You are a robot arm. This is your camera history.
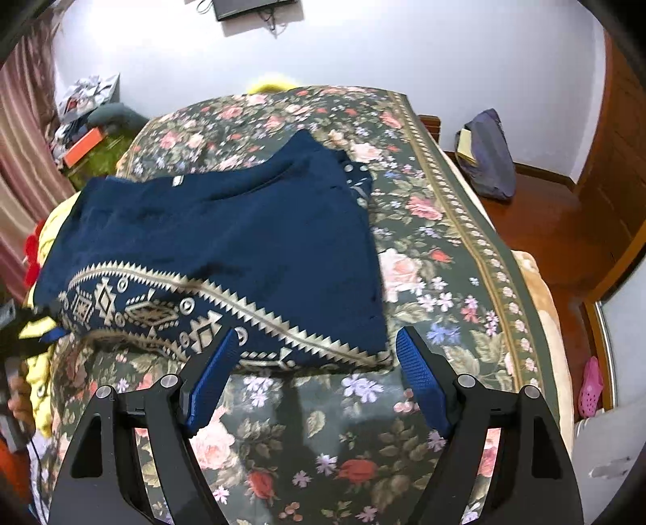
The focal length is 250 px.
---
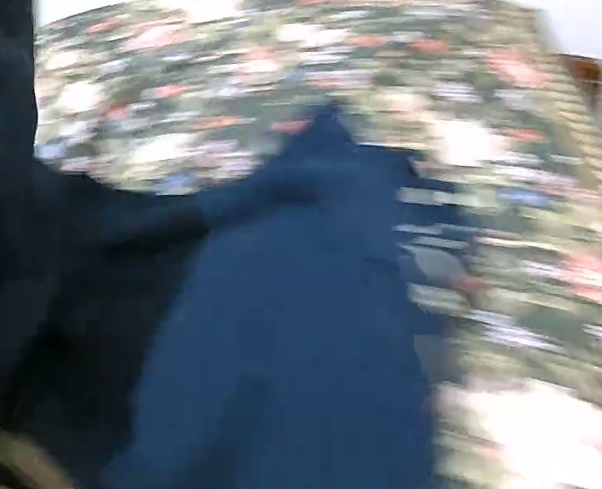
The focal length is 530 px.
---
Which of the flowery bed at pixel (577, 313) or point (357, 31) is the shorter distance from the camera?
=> the flowery bed at pixel (577, 313)
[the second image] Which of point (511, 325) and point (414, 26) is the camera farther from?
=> point (414, 26)
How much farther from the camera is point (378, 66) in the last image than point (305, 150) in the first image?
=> 18.9 centimetres
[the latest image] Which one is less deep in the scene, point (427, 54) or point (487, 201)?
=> point (487, 201)
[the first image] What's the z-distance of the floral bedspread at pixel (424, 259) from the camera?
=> approx. 21.5 centimetres
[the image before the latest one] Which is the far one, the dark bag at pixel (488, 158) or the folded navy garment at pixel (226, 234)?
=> the dark bag
